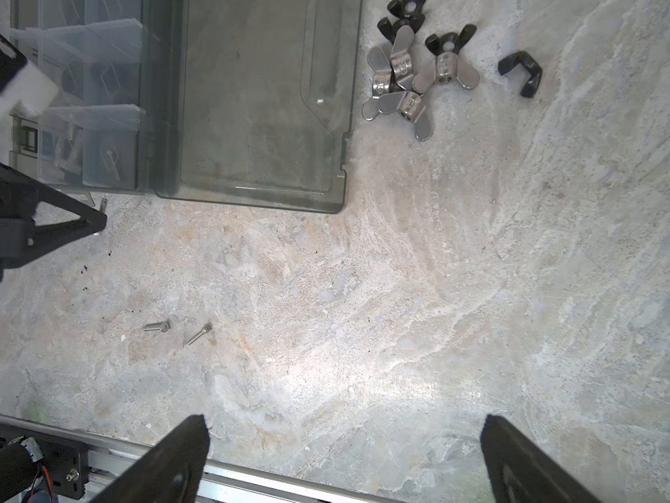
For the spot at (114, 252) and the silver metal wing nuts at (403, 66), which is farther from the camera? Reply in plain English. Given the spot at (114, 252) and the silver metal wing nuts at (403, 66), the farther one from the lens is the spot at (114, 252).
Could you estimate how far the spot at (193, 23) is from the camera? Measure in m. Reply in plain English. The spot at (193, 23) sits 0.335 m from the camera.
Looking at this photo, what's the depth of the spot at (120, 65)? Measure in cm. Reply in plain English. Measured from the camera, the spot at (120, 65) is 35.8 cm away.
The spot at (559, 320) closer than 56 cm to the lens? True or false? True
